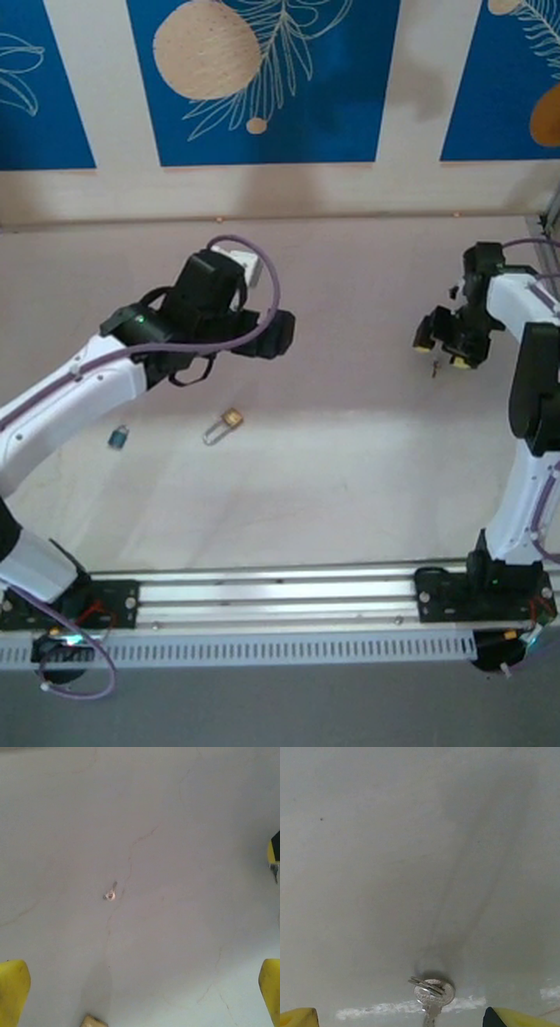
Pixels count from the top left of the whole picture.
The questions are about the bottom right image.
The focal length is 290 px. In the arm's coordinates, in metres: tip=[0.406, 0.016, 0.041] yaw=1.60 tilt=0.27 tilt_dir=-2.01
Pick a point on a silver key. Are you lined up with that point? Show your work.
Silver key: at (429, 1001)
Spot straight below the gripper: (416, 983)
Error right in the image ≈ 0.006 m
Error up in the image ≈ -0.008 m
Image right, in the arm's axes = (cos(yaw), sin(yaw)) = (cos(1.60), sin(1.60)) = (-0.029, 1.000)
Image up, in the arm's axes = (-sin(yaw), cos(yaw)) = (-1.000, -0.029)
Move = error right · image right + error up · image up = 0.006 · (-0.029, 1.000) + (-0.008) · (-1.000, -0.029) = (0.008, 0.006) m
Goal = tip + move = (0.406, 0.016) + (0.008, 0.006) = (0.414, 0.022) m
Distance to move = √(0.008² + 0.006²) = 0.010 m
Lined up (within 0.02 m)? 0.010 < 0.02, so yes
